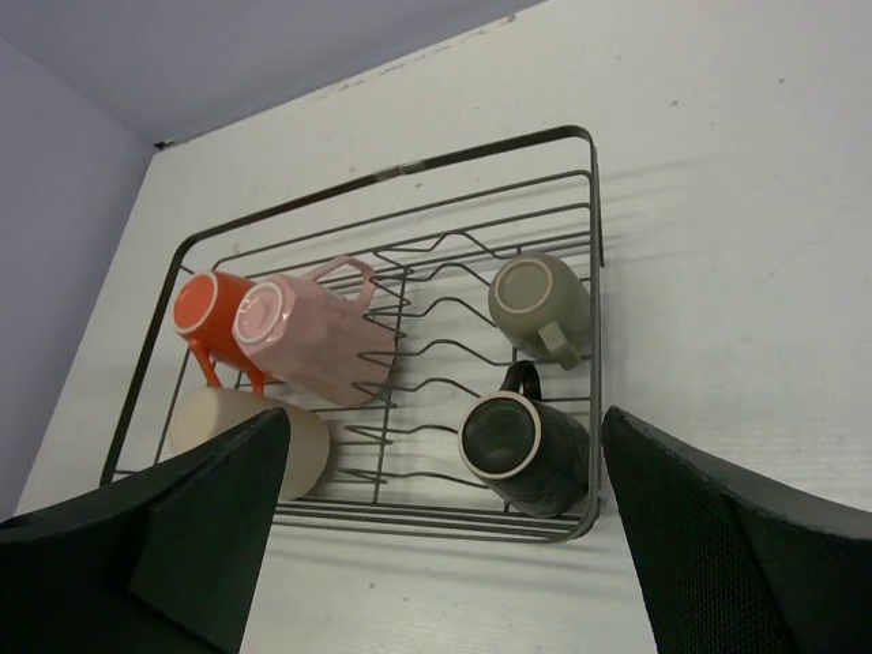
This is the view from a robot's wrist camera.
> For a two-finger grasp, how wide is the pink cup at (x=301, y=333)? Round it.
10 cm
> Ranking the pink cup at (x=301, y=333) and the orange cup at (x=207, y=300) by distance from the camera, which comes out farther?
The orange cup
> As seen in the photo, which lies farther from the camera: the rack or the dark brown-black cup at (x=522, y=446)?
The rack
